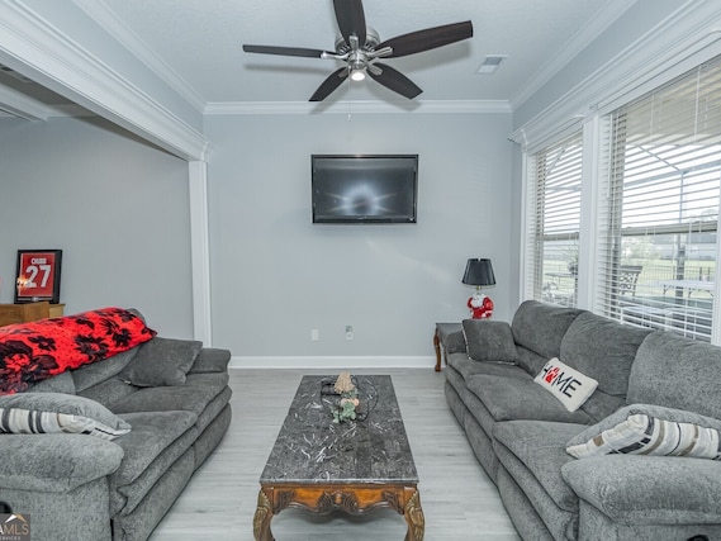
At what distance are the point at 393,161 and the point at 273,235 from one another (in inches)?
62.3

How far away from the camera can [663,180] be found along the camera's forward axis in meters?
2.33

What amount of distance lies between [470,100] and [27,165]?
5.09 metres

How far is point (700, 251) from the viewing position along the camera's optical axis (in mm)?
2096

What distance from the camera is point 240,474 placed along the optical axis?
2.44 meters

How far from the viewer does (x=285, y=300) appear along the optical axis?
14.7 feet

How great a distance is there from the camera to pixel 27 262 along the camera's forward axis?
443 centimetres

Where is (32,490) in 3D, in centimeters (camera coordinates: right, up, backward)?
(-131, -88, -152)

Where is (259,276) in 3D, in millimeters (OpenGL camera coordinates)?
(-1176, -72, -4471)

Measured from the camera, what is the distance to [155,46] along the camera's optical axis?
3.02m

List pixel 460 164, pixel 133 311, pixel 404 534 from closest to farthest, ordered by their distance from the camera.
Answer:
1. pixel 404 534
2. pixel 133 311
3. pixel 460 164

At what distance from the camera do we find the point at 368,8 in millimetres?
2606

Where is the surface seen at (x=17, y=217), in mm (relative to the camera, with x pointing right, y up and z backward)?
(-3989, 619, -4439)

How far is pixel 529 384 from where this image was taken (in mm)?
2617

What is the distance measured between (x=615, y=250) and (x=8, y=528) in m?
3.68

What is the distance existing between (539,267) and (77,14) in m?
4.20

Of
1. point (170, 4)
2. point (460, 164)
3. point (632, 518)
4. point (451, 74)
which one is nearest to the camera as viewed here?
point (632, 518)

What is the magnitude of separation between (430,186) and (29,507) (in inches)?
160

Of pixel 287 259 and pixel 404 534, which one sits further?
pixel 287 259

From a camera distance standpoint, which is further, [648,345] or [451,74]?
[451,74]

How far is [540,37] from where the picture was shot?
301 centimetres

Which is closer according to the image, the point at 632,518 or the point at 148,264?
the point at 632,518

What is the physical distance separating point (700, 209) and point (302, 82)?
325 centimetres
